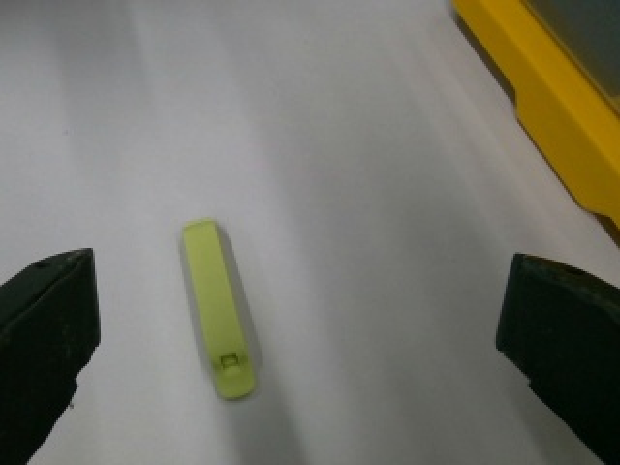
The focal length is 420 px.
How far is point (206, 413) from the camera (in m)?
0.14
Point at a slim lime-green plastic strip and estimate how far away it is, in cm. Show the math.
Location: (225, 343)
Endpoints: (194, 221), (239, 395)
Apparent span = √((239 − 194)² + (395 − 221)²) = 180 px
Real span ≈ 6.5 cm
Distance from the camera = focal length × real span ÷ apparent span = 420 × 6.5 ÷ 180 = 15.2 cm
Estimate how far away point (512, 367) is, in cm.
14.5
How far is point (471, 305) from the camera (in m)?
0.15
